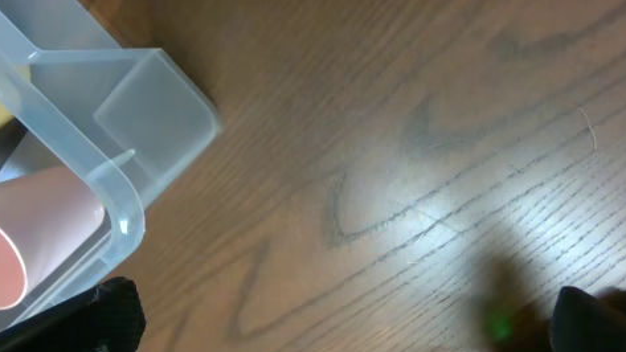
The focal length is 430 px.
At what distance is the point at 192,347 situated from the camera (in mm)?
393

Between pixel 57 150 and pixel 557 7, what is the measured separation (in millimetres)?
252

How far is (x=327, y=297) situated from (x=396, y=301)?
53mm

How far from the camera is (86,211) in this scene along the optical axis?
0.31 meters

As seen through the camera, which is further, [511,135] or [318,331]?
[318,331]

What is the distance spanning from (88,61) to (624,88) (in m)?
0.34

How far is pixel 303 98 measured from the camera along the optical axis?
0.28m

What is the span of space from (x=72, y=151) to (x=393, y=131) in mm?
181

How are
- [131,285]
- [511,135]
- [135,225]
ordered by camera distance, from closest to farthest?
[131,285]
[135,225]
[511,135]

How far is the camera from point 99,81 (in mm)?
304

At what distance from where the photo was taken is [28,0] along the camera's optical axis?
0.966 ft

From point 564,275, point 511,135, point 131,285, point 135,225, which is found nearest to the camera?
point 131,285

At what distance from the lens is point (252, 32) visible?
0.27m

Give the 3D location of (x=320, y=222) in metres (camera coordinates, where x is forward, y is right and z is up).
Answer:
(0.314, 0.006, -0.034)

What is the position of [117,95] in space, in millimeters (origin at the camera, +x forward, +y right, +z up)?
(305, -136, 56)

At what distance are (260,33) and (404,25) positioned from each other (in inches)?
3.53

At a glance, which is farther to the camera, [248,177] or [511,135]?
[248,177]

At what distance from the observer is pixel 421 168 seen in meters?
0.28

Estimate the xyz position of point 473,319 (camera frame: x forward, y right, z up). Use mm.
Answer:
(318, 120, -108)

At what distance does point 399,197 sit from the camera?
29.2 centimetres

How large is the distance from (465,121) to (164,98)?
0.20 m

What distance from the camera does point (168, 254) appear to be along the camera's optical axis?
1.171 feet

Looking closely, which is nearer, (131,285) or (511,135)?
(131,285)
